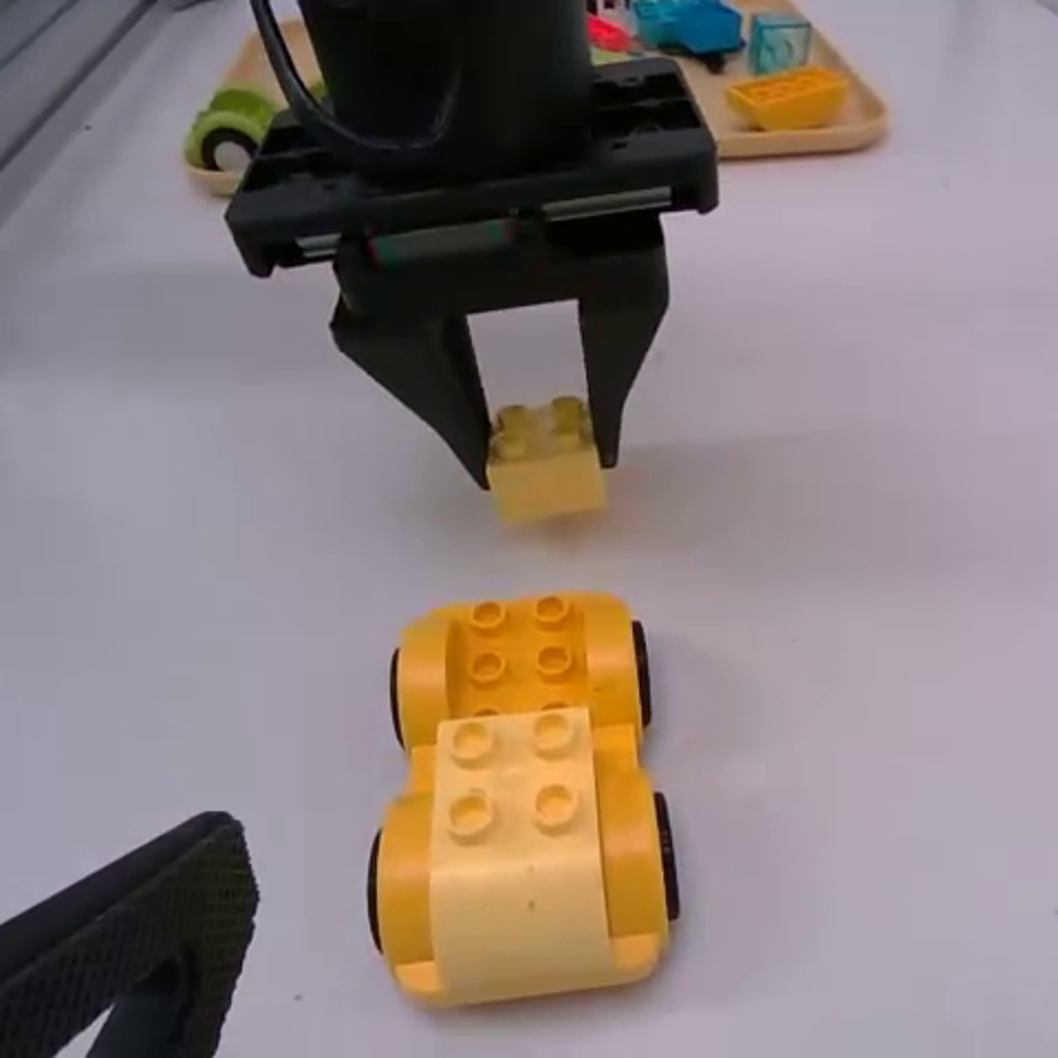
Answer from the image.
### How wide should I open the fingers to get around the paler yellow block? A rough figure will do.
roughly 55 millimetres

### Looking at this picture, how long is the paler yellow block? A rough figure will do.
roughly 92 millimetres

